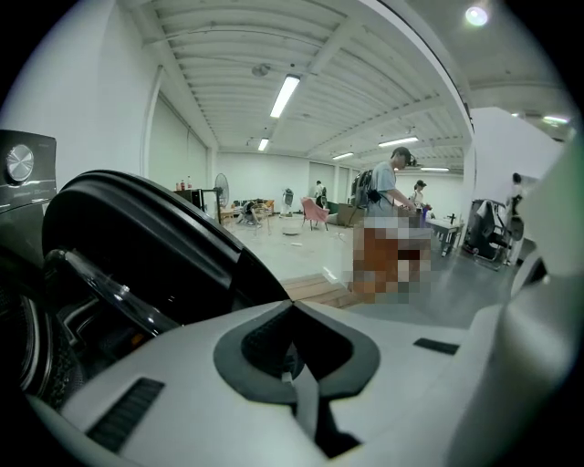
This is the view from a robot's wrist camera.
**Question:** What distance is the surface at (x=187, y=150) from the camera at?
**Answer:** 245.6 cm

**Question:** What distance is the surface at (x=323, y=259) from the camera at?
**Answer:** 218.0 cm

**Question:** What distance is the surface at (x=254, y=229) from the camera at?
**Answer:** 375.3 cm

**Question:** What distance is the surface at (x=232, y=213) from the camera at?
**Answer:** 425.5 cm

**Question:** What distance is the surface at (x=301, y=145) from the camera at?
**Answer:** 479.8 cm

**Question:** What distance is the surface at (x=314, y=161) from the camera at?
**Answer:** 563.0 cm

